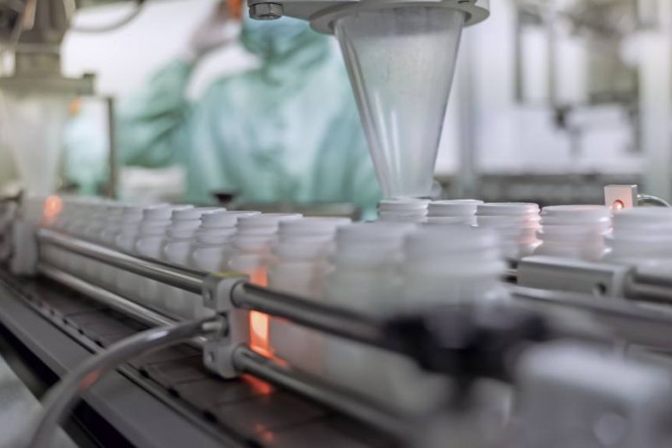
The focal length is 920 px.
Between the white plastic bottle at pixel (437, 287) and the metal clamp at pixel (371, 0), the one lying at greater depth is the metal clamp.
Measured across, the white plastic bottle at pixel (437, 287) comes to 3.8 centimetres.
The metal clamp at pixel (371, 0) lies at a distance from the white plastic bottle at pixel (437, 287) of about 26.0 centimetres.
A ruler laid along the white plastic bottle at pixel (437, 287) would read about 7.2 centimetres.
